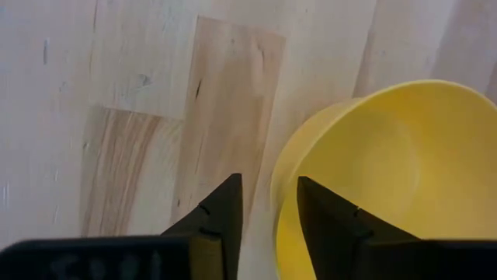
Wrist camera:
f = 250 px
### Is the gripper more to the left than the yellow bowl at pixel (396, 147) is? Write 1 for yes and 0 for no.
1

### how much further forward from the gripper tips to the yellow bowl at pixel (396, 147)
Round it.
The yellow bowl at pixel (396, 147) is 3cm ahead.

